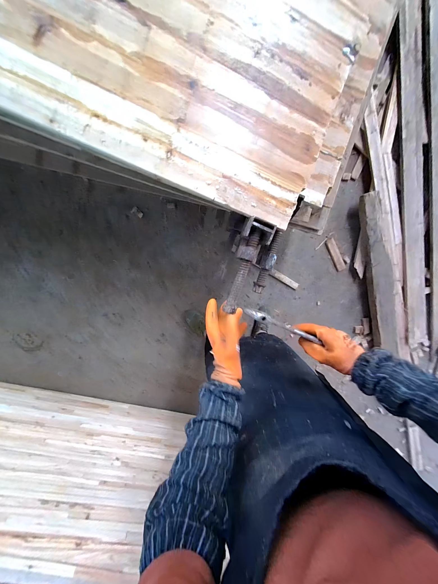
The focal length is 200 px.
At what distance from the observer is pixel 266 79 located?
352mm

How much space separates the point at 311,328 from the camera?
0.432m

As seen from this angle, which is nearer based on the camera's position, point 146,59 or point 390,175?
point 146,59

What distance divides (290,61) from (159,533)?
0.732 m

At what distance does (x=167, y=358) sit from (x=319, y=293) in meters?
0.954

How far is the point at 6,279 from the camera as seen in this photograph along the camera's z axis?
103.1 centimetres

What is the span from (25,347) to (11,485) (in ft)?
2.152

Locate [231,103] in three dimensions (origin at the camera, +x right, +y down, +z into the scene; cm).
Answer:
(2.3, -33.3, 35.8)

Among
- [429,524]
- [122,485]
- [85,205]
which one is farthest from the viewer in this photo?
[85,205]

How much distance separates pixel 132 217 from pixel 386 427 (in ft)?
7.436

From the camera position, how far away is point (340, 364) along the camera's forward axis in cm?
39.2

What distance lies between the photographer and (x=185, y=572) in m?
0.212

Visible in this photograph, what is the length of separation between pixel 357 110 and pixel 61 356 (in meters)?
1.474

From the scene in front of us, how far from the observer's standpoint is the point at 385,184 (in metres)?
1.039

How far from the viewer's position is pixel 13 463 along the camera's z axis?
0.655 m

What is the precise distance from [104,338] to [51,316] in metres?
0.278

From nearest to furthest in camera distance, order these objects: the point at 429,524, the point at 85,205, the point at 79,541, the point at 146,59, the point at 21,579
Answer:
the point at 429,524
the point at 146,59
the point at 21,579
the point at 79,541
the point at 85,205

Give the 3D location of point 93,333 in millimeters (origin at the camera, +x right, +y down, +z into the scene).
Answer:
(-671, 223, 1082)

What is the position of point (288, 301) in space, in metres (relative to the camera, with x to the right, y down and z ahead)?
(0.403, 0.055, 1.181)

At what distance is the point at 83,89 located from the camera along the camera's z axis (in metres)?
0.323

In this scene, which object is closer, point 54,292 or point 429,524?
point 429,524

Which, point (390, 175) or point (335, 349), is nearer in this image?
point (335, 349)

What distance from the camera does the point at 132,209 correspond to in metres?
0.997
